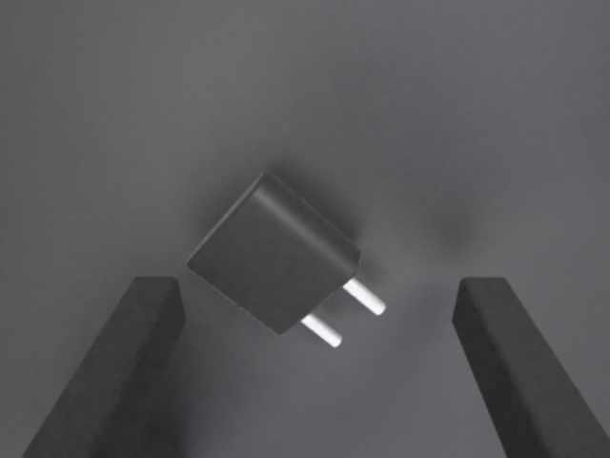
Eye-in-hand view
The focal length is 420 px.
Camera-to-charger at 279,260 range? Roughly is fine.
The depth of the charger at 279,260 is 11 cm.
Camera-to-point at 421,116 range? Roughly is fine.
The depth of the point at 421,116 is 11 cm.
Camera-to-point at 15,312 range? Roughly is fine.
The depth of the point at 15,312 is 16 cm.
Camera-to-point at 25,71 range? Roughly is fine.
The depth of the point at 25,71 is 11 cm.
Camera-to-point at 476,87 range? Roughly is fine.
The depth of the point at 476,87 is 10 cm.
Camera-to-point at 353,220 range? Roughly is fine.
The depth of the point at 353,220 is 12 cm.
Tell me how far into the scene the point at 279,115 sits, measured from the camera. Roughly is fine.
Measured from the camera, the point at 279,115 is 11 cm away.
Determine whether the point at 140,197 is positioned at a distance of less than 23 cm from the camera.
yes
